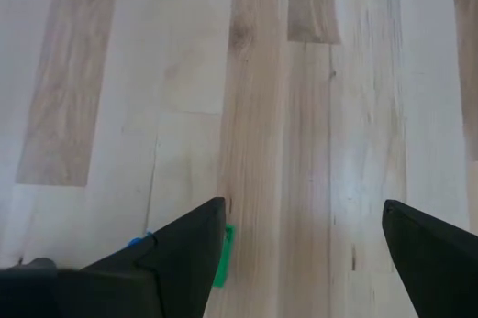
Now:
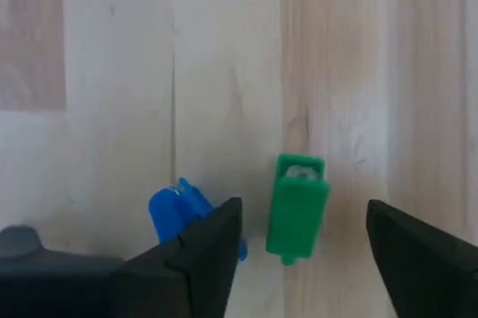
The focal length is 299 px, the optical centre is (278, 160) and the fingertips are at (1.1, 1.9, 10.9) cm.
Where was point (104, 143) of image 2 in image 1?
[105, 207]
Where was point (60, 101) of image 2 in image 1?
[83, 181]
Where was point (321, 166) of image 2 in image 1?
[232, 228]
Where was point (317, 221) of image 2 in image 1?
[226, 263]
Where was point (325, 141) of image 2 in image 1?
[241, 213]
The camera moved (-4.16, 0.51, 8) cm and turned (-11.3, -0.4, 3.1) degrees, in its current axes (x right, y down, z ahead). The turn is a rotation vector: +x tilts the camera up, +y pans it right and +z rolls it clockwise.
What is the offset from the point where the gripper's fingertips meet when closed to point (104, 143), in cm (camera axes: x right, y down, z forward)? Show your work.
Same point in image 1: (105, 207)
Lens distortion: small
Corrected for the turn = (105, 207) rotated by (11.3, 0.4, -3.1) degrees = (111, 157)
Shift in y = 157 - 143 = 14 px
Pixels from centre = 157 - 160 = -3 px
Depth = (focal length * move down - pixels from centre * move ahead) / shift = (299 * 0.51 - (-3) * 8) / 14 = (152.49 - (-24)) / 14 = 176.49 / 14 = 12.6 cm
Right of the camera = (x - centre x) * depth / focal length = (104 - 278) * 12.6 / 299 = -7.3 cm
Down from the camera = (y - centre y) * depth / focal length = (143 - 160) * 12.6 / 299 = -0.7 cm
From the fingertips = (right, down, depth) - fingertips = (-7.3, -0.7, 12.6) - (1.1, 1.9, 10.9) = (-8.4, -2.6, 1.7) cm
Is that point where the fingertips would close? no
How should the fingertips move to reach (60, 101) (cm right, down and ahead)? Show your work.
Same point in image 1: (83, 181)
Lens distortion: small
Corrected for the turn = (83, 181) rotated by (11.3, 0.4, -3.1) degrees = (85, 132)
Shift in y = 132 - 101 = 31 px
Pixels from centre = 132 - 160 = -28 px
Depth = (focal length * move down - pixels from centre * move ahead) / shift = (299 * 0.51 - (-28) * 8) / 31 = (152.49 - (-224)) / 31 = 376.49 / 31 = 12.1 cm
Right of the camera ~ -9.0 cm
Down from the camera ~ -2.4 cm
From the fingertips = (right, down, depth) - fingertips = (-9.0, -2.4, 12.1) - (1.1, 1.9, 10.9) = (-10.1, -4.3, 1.2) cm
Is that point where the fingertips would close? no
